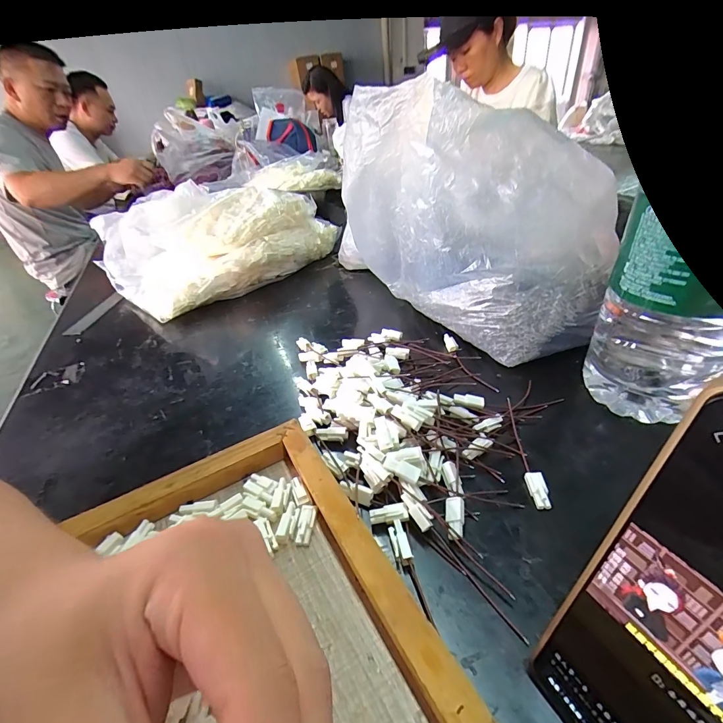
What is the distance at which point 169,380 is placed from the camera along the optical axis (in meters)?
0.427

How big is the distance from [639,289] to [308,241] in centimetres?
50.7

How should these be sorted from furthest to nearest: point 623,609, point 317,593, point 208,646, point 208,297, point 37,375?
point 208,297
point 37,375
point 317,593
point 623,609
point 208,646

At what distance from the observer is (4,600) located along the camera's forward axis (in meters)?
0.131

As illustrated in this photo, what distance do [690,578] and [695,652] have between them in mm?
25

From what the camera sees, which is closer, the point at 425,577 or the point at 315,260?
the point at 425,577

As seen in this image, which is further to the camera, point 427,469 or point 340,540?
point 427,469

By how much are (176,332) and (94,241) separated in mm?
1599

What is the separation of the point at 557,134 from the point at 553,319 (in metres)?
0.156

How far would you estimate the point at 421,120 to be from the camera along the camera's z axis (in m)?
0.307

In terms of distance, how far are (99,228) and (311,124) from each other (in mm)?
1683

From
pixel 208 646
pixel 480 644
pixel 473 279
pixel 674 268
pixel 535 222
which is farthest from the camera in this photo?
pixel 473 279

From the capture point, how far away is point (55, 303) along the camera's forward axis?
1867 mm

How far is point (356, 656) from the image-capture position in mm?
191

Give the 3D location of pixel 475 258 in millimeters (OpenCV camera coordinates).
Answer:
(107, -97, 356)

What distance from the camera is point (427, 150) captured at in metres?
0.317

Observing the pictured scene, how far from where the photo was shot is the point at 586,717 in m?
0.156

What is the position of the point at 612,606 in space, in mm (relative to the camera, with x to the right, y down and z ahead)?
(93, 90, 139)

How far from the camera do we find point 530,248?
1.117 feet

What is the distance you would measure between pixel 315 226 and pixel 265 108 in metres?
1.674

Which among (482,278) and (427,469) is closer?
(427,469)

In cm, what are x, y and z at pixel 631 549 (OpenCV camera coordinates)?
(9.3, 6.5, 13.0)

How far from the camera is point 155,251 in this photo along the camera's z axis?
2.342 feet
